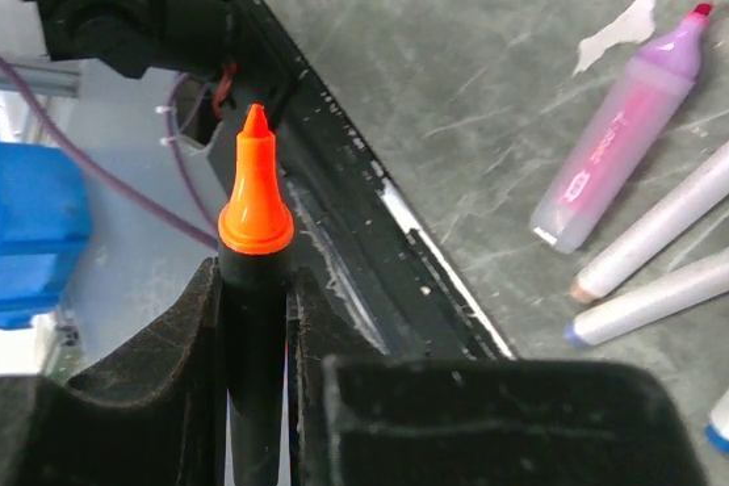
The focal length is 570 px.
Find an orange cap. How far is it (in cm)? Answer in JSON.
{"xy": [256, 222], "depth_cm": 11.5}
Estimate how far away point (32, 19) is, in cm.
33.6
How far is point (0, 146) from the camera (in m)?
0.664
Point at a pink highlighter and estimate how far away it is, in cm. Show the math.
Position in the image: (656, 84)
Endpoints: (602, 105), (653, 140)
Span in the image = sqrt((653 - 602)^2 + (140 - 105)^2) = 62 px
Physical span ≈ 2.2 cm
Distance = focal length * physical span / span in the image = 570 * 2.2 / 62 = 20.2 cm
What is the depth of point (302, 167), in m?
0.379
